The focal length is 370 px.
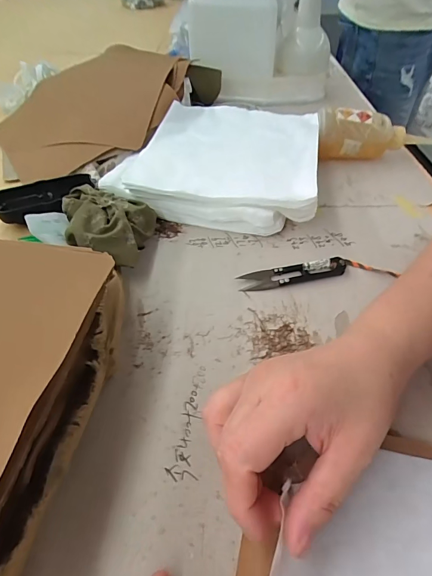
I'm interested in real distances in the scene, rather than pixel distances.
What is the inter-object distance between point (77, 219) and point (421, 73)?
1.155m

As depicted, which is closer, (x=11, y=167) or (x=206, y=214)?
(x=206, y=214)

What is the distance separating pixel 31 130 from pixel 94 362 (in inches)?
21.87

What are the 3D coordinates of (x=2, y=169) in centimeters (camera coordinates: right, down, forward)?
(-28.9, -16.0, 50.6)

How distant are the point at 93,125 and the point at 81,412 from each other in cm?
59.8

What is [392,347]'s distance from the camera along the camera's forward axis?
0.215 m

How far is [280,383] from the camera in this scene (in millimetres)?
192

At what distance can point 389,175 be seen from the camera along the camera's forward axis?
0.507 meters

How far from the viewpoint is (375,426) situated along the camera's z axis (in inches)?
7.56

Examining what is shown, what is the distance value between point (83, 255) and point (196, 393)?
131 millimetres

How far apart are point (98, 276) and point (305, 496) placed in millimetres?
182

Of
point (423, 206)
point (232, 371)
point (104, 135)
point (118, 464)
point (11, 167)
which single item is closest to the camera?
point (118, 464)

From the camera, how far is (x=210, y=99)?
0.654 meters

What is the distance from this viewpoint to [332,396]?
0.624 ft

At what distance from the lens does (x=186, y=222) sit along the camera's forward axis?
0.421m

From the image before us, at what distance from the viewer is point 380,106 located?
109.0 cm

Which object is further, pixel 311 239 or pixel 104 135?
pixel 104 135

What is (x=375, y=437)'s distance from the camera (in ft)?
0.628

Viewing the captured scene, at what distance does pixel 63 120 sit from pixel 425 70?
1022mm

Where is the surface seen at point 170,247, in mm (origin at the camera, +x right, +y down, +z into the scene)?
(-47, -42, 393)

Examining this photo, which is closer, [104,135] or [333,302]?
[333,302]

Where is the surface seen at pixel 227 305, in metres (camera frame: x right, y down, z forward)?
(0.010, 0.016, 0.332)

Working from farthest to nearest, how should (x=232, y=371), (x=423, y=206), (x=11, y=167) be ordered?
(x=11, y=167)
(x=423, y=206)
(x=232, y=371)
